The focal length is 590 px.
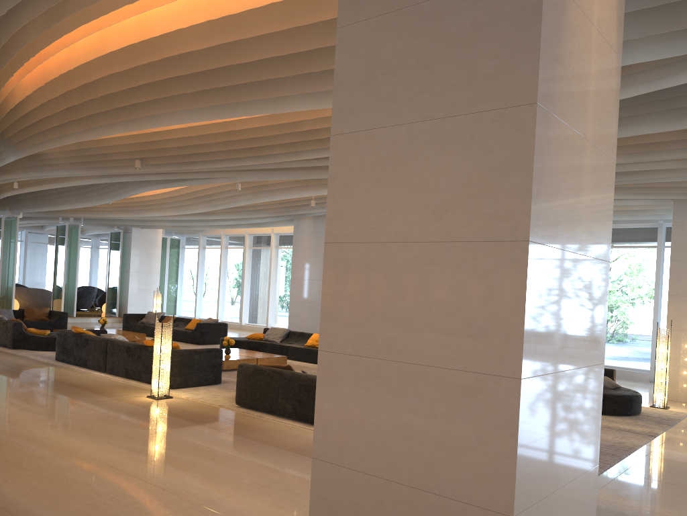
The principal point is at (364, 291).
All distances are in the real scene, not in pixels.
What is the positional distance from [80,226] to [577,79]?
20684mm

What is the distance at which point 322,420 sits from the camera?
3424mm

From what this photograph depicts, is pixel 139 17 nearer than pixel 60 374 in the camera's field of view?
Yes

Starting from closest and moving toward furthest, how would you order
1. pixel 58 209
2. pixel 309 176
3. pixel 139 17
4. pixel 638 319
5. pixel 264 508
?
1. pixel 264 508
2. pixel 139 17
3. pixel 309 176
4. pixel 638 319
5. pixel 58 209

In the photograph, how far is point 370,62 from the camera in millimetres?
3299

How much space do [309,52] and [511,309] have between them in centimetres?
396

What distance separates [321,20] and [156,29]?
5.83 ft

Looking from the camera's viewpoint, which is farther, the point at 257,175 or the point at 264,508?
the point at 257,175

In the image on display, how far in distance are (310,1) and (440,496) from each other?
13.5 feet

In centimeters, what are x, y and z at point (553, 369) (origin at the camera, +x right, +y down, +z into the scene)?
(96, 39, 300)

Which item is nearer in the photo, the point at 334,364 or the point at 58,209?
the point at 334,364

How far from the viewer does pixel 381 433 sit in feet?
10.4

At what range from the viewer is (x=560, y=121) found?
292cm

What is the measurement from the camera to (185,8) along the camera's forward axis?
5.43 meters

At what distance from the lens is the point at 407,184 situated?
3115 millimetres

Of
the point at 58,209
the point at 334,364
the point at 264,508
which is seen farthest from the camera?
the point at 58,209

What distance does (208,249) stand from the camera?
915 inches

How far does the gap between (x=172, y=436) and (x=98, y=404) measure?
191cm

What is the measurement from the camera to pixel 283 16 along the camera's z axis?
16.9ft

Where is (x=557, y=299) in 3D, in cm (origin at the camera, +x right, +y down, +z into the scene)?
(97, 3, 299)

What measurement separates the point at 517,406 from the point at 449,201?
1.03 metres

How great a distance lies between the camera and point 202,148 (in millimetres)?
9399

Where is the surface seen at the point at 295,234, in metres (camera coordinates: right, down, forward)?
(-1.91, -1.60, 16.58)
